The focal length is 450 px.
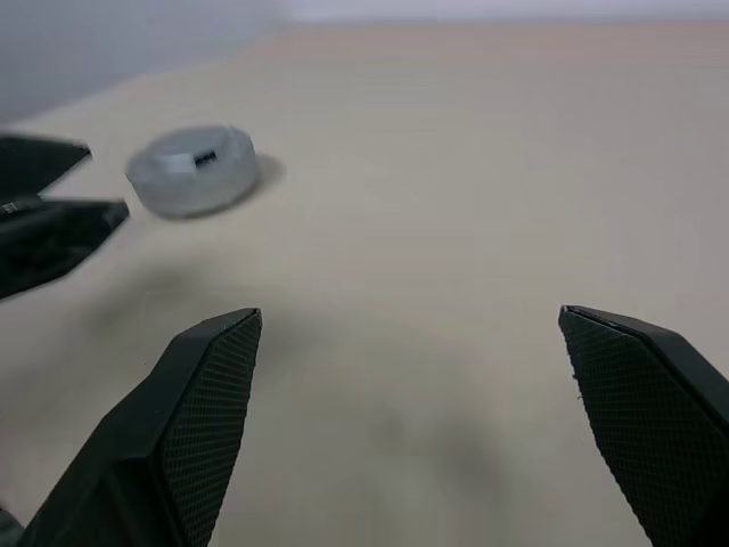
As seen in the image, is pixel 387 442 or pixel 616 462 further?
pixel 387 442

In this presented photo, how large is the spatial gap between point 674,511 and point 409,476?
0.307 ft

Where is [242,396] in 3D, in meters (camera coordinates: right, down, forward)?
(-0.023, 0.025, 0.090)

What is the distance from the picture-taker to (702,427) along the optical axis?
2.43 inches

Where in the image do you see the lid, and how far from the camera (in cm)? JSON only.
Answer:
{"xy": [193, 169], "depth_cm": 31.3}

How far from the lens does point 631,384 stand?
77 mm

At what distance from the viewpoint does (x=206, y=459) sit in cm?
7.1

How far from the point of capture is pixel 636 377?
7.5 cm

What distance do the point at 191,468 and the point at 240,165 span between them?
28.6 cm

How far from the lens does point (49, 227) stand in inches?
6.24

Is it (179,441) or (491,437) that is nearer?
(179,441)

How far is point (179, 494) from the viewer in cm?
6.2

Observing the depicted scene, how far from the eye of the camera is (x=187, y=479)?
64 millimetres

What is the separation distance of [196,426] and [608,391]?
7.3 cm

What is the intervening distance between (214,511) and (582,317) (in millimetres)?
78

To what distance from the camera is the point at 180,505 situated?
6.2 centimetres

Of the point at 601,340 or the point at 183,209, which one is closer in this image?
the point at 601,340

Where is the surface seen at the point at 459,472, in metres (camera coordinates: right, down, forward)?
(0.033, 0.065, 0.147)
